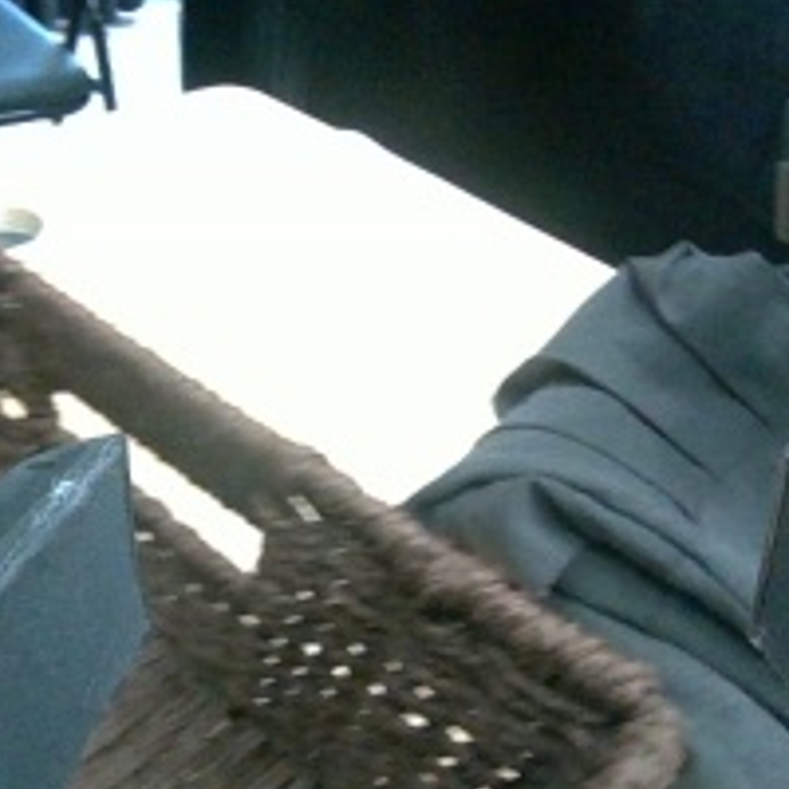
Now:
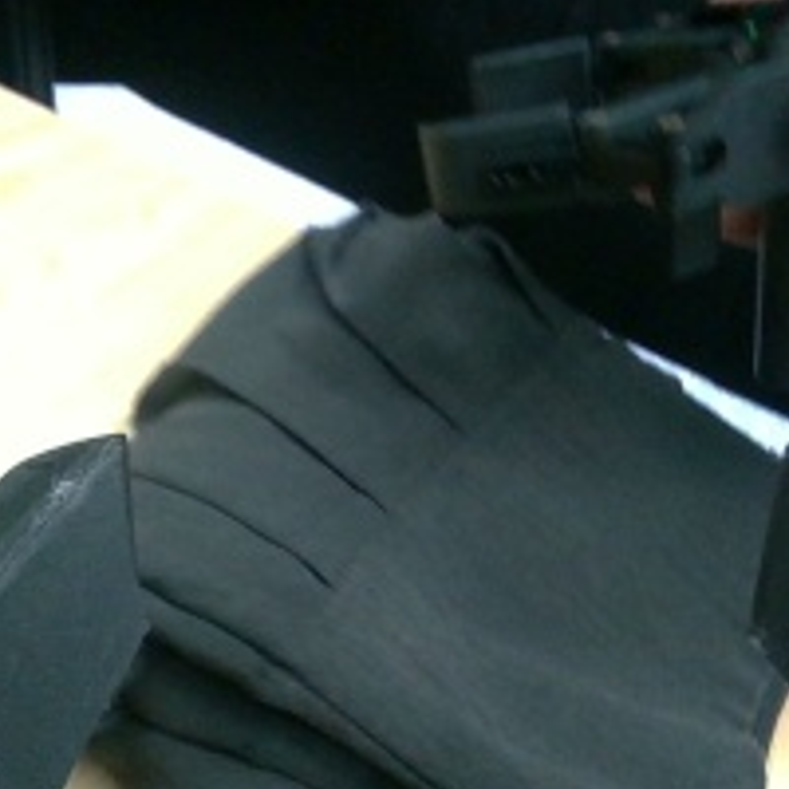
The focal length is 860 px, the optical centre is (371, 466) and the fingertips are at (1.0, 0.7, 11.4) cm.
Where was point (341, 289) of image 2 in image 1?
[671, 308]
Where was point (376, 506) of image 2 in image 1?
[709, 475]
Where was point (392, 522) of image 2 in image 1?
[722, 488]
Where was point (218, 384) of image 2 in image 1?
[579, 373]
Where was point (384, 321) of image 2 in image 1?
[709, 336]
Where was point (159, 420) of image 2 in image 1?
[536, 396]
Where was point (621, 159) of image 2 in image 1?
out of view
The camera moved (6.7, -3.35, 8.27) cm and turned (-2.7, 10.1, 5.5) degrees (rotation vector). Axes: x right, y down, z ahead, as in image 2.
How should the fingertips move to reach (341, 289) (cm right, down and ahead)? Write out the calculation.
In image 1: (671, 308)
Lens distortion: small
With the camera's turn undone = (671, 308) rotated by (2.7, -10.1, -5.5) degrees = (494, 253)
Parallax in x = 494 - 341 = 153 px
Pixels from centre = 494 - 371 = 123 px
Depth = (focal length * move right - pixels from centre * move ahead) / parallax = (860 * 6.7 - 123 * 8.27) / 153 = (5762 - 1017.21) / 153 = 4744.79 / 153 = 31.0 cm
Right of the camera = (x - centre x) * depth / focal length = (341 - 371) * 31.0 / 860 = -1.1 cm
Down from the camera = (y - centre y) * depth / focal length = (289 - 466) * 31.0 / 860 = -6.4 cm
From the fingertips = (right, down, depth) - fingertips = (-1.1, -6.4, 31.0) - (1.0, 0.7, 11.4) = (-2.1, -7.1, 19.6) cm
Between the fingers? no
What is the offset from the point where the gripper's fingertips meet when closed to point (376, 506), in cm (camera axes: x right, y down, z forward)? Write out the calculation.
In image 1: (709, 475)
Lens distortion: small
With the camera's turn undone = (709, 475) rotated by (2.7, -10.1, -5.5) degrees = (542, 411)
Parallax in x = 542 - 376 = 166 px
Pixels from centre = 542 - 371 = 171 px
Depth = (focal length * move right - pixels from centre * move ahead) / parallax = (860 * 6.7 - 171 * 8.27) / 166 = (5762 - 1414.17) / 166 = 4347.83 / 166 = 26.2 cm
Right of the camera = (x - centre x) * depth / focal length = (376 - 371) * 26.2 / 860 = 0.2 cm
Down from the camera = (y - centre y) * depth / focal length = (506 - 466) * 26.2 / 860 = 1.2 cm
From the fingertips = (right, down, depth) - fingertips = (0.2, 1.2, 26.2) - (1.0, 0.7, 11.4) = (-0.8, 0.5, 14.8) cm
Between the fingers? no
